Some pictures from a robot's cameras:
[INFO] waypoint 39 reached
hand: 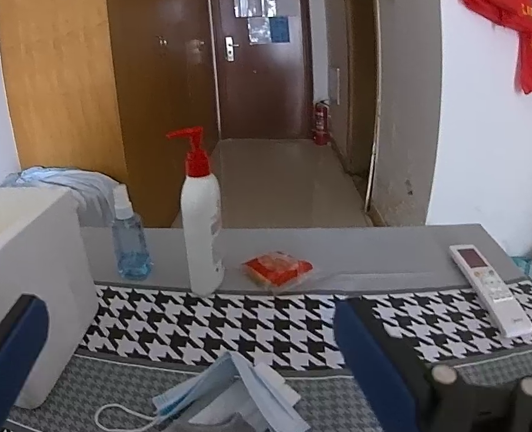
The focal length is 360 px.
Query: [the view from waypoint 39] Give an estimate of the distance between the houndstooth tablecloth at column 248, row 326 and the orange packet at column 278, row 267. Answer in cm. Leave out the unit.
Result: 9.0
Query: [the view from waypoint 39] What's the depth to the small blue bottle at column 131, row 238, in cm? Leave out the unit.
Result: 43.9
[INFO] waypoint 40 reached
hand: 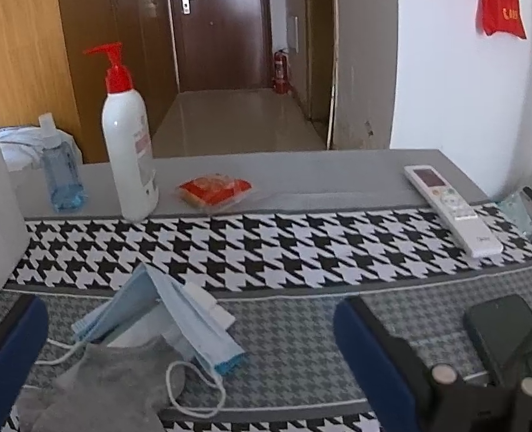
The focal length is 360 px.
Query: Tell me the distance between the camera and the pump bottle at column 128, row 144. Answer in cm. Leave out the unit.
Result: 34.7
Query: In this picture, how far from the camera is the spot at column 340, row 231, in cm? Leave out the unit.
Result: 38.6
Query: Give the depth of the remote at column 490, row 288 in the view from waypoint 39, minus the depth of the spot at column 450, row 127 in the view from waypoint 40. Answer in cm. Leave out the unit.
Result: -95.0
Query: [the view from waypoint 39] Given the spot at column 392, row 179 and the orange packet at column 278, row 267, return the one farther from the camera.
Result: spot at column 392, row 179
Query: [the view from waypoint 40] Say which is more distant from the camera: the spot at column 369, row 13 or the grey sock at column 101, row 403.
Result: spot at column 369, row 13
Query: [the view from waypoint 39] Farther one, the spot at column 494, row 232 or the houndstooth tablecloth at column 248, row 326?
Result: spot at column 494, row 232
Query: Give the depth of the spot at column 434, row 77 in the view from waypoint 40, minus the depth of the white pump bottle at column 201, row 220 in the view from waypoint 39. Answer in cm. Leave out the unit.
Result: 83.5
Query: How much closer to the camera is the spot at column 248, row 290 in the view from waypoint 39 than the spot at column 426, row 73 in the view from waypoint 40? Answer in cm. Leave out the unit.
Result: 77.0
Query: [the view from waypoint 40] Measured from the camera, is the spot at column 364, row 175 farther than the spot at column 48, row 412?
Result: Yes
